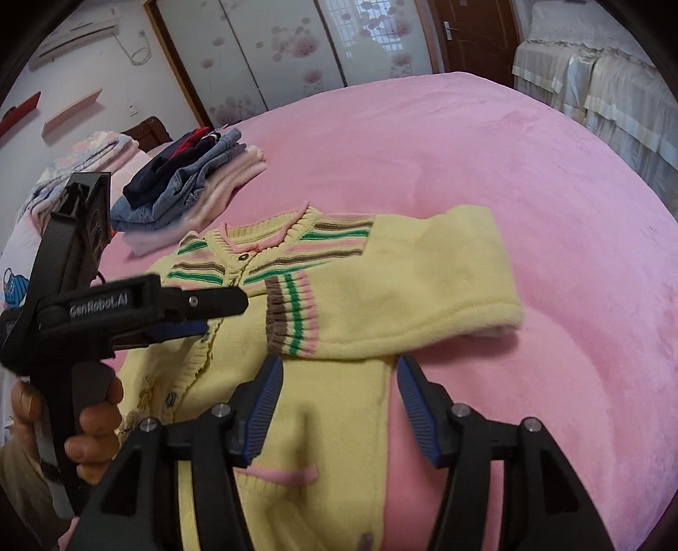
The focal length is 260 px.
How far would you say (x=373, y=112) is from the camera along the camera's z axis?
537 millimetres

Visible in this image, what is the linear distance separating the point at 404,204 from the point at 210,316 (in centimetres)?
21.8

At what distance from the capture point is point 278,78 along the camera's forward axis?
4.868 feet

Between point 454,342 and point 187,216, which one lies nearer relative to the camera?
point 454,342

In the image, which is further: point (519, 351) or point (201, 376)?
point (201, 376)

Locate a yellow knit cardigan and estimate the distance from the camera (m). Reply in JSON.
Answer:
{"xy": [339, 305], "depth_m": 0.177}

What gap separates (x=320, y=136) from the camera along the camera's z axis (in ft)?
1.626

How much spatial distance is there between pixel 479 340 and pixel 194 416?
199 mm

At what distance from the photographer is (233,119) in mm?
1802

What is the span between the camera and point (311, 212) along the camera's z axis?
271 mm

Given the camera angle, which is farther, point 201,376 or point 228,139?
point 228,139

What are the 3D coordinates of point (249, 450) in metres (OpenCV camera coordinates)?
(-0.028, 0.048, 0.065)

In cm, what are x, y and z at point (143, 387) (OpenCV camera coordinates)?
(-19.4, 9.3, 18.8)

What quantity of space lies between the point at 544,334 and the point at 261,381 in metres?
0.171

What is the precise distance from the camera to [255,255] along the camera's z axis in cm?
26.8

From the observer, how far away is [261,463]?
0.418 ft

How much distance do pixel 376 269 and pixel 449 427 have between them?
0.435 feet

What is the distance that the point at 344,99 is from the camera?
0.777m

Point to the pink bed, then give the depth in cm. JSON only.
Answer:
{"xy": [487, 178], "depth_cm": 24.4}
